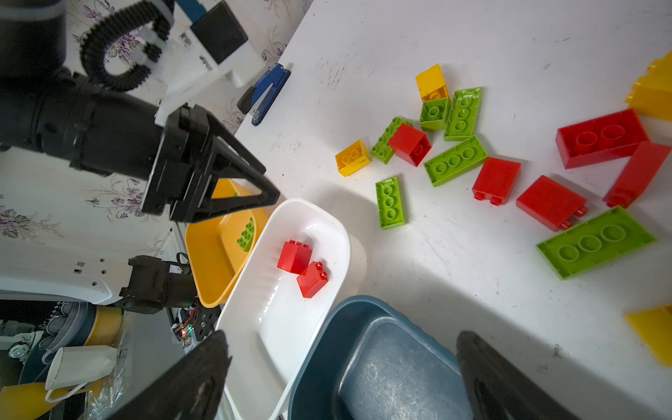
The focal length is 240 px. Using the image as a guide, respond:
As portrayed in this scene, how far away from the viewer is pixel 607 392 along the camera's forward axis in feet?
0.560

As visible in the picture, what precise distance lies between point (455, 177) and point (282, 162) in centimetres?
34.2

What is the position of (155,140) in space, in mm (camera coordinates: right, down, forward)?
(-136, -46, 174)

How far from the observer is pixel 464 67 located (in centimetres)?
32.2

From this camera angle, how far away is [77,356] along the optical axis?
59.2 cm

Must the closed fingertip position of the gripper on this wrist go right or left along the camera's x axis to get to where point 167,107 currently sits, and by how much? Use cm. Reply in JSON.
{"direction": "left", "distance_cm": 12.5}

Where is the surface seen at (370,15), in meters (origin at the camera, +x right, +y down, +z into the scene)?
(0.062, -0.371, 0.485)

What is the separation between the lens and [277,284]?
0.387m

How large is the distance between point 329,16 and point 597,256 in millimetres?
661

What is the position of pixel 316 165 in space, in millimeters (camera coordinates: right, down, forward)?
(-42, -72, 432)

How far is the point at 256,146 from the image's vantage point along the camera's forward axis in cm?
58.0

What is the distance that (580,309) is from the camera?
0.191m

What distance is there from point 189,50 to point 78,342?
0.860 metres

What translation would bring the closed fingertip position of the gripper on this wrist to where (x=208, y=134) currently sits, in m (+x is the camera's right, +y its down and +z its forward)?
(-0.107, -0.107, 0.099)

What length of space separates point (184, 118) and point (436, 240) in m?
0.269

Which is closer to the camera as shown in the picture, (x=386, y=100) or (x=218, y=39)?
(x=218, y=39)

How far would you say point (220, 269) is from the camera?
467 mm

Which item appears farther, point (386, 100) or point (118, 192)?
point (118, 192)

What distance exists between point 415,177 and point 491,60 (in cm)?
17.0

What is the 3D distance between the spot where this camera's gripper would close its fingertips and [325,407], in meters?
0.231

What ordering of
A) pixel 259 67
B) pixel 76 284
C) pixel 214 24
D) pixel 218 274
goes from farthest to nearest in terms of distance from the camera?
pixel 218 274, pixel 76 284, pixel 259 67, pixel 214 24

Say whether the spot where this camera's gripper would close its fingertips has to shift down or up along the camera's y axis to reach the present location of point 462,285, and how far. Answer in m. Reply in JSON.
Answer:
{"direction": "down", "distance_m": 0.025}

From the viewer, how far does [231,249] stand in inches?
19.86

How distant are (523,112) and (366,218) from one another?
0.704ft

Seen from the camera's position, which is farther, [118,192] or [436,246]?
[118,192]

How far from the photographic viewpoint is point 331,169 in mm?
407

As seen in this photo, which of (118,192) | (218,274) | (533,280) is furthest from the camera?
(118,192)
